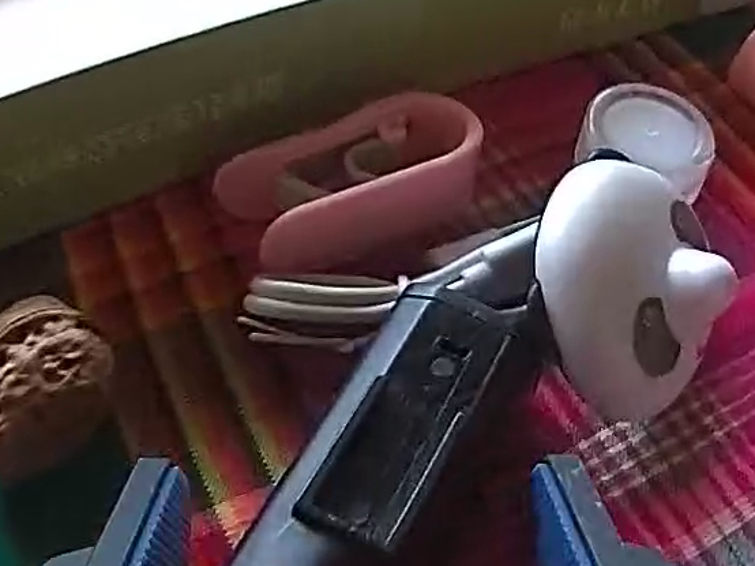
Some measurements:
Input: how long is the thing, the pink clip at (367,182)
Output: 4.2 cm
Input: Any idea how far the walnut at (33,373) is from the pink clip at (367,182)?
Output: 6.7 cm
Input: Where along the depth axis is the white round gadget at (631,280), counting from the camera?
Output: 12.7 cm
